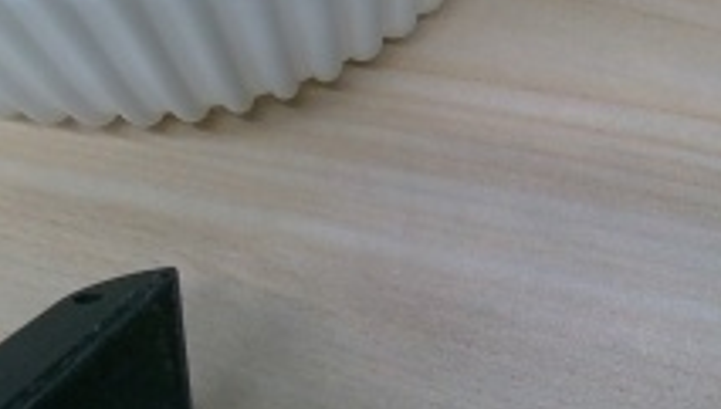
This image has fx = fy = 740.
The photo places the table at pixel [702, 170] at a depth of 150 mm.
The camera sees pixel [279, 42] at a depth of 157 mm.
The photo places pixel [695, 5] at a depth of 174 mm.
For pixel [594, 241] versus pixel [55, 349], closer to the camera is pixel [55, 349].
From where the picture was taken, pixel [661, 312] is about 136 mm away.
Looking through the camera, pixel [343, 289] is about 150 mm away.
